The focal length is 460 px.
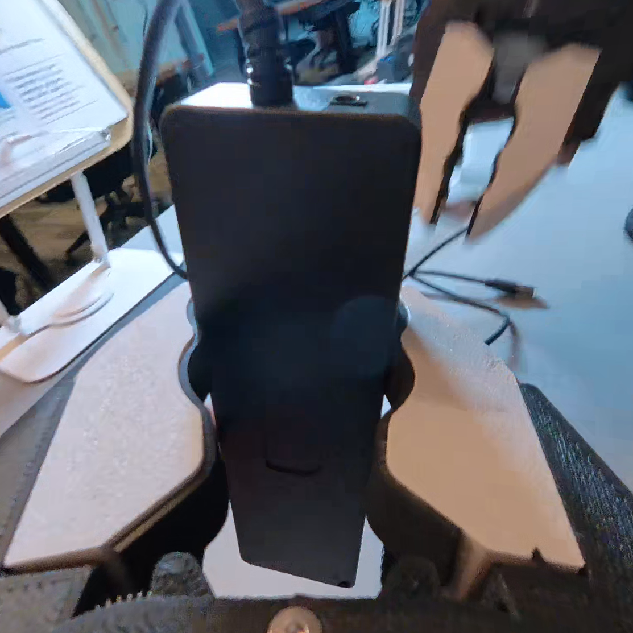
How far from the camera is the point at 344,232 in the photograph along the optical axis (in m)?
0.09

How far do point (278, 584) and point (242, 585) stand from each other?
0.02m

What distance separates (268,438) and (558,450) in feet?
0.22

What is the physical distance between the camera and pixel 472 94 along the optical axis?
8.56 inches

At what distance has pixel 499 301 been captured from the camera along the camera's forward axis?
0.37m

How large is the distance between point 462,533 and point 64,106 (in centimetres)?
54.6

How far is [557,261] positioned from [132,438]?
1.279 ft

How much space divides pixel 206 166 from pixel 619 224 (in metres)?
0.43

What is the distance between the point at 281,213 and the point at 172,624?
2.50 inches

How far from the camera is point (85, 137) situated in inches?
18.05

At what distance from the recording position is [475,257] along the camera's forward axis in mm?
418

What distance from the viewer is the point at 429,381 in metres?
0.09

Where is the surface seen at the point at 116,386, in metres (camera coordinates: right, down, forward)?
(-0.039, 0.014, 0.088)

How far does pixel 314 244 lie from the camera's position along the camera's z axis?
87 millimetres

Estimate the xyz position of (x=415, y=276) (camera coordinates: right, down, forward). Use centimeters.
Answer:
(9.0, -3.6, 42.1)

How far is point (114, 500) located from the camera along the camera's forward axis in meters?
0.07

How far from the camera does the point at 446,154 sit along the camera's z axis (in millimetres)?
222

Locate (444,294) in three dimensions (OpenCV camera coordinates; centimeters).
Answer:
(10.7, -1.8, 38.9)
